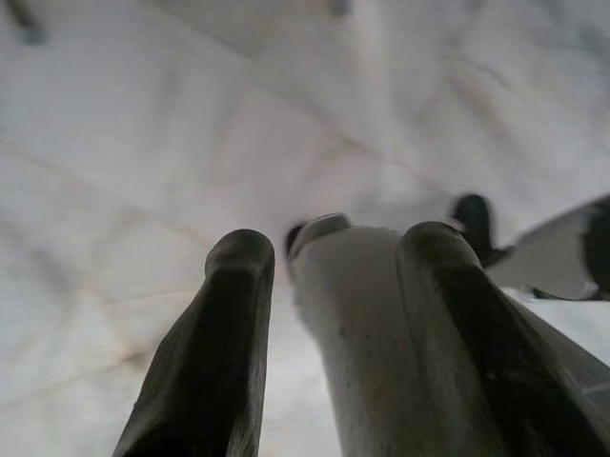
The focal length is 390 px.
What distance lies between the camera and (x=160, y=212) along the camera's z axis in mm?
595

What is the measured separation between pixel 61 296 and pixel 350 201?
1.545 feet

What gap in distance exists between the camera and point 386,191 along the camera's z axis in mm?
619

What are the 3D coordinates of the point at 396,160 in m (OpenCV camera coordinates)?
(0.142, -0.109, 0.615)

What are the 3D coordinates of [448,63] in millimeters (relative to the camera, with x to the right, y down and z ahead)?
(223, -263, 611)

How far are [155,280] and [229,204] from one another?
0.541ft

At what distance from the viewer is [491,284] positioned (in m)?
0.073

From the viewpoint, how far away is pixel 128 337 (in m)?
0.610

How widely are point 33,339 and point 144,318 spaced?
173mm

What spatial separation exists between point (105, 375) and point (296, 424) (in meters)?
0.318

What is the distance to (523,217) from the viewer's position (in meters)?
0.647

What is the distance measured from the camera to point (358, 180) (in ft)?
2.012

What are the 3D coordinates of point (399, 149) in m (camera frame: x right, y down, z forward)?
(0.146, -0.126, 0.614)

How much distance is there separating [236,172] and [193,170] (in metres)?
0.065

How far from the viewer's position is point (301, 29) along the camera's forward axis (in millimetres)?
585

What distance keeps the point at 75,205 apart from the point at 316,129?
1.261 ft

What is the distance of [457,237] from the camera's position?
0.094 metres

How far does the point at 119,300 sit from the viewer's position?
0.604m
